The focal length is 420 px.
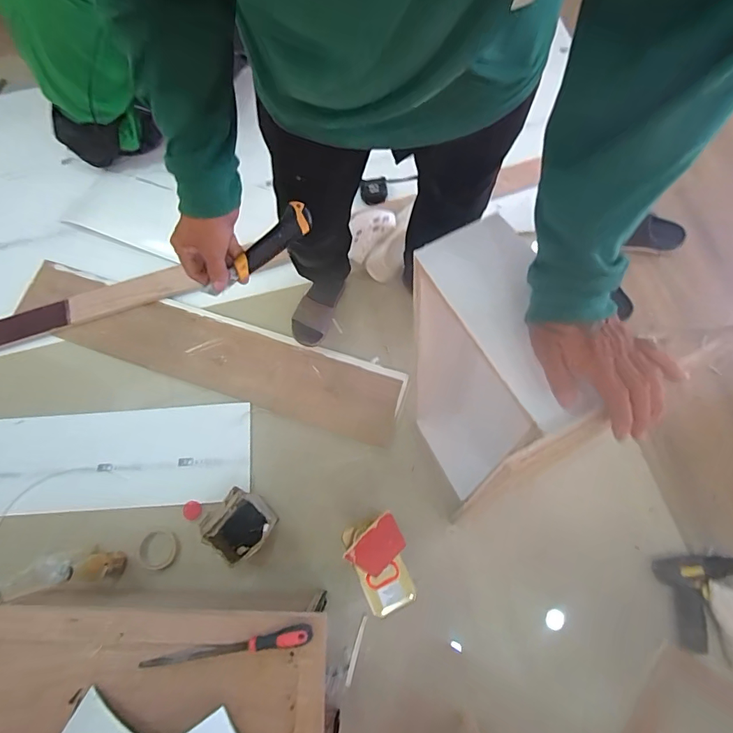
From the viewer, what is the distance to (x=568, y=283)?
0.391 m

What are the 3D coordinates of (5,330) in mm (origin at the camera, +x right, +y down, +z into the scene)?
(-1011, -101, 1182)

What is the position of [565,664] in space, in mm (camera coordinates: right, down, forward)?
(420, 631, 893)

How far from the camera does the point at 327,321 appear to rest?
1109mm

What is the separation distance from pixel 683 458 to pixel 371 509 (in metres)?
0.802

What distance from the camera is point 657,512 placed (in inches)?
39.75

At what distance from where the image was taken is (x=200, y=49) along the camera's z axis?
0.388 meters

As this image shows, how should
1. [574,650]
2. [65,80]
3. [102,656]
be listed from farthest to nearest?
1. [65,80]
2. [574,650]
3. [102,656]

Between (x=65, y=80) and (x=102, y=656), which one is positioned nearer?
(x=102, y=656)

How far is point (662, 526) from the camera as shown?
1003 mm

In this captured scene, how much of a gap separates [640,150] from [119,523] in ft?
3.994

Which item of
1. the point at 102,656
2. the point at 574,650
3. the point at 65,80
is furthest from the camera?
the point at 65,80

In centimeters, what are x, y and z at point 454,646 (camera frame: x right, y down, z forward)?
(19.1, 60.6, 91.5)

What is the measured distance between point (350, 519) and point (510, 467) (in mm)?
714

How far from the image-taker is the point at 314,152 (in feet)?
1.911

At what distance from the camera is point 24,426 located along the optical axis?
1.090 metres

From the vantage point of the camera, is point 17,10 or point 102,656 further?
point 17,10

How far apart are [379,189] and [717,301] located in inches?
39.20

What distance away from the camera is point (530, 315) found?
1.395 ft

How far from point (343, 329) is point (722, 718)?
119.1 centimetres

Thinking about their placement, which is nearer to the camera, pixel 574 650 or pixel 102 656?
pixel 102 656

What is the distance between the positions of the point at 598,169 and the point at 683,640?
1088 mm

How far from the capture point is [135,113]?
1.181 metres
